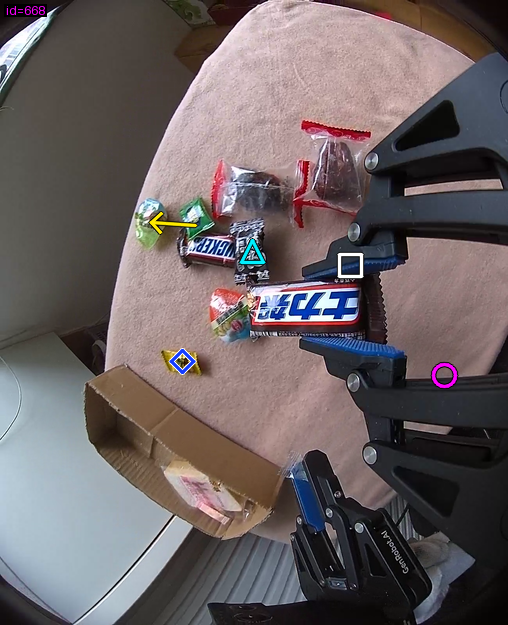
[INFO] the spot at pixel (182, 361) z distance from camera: 0.236 meters
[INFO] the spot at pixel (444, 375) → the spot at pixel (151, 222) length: 0.311 meters
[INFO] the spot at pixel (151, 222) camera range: 0.205 meters
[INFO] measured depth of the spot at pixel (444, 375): 0.160 meters
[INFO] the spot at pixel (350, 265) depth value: 0.085 meters
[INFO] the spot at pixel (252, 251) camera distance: 0.176 meters
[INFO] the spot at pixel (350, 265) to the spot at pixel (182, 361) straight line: 0.197 meters
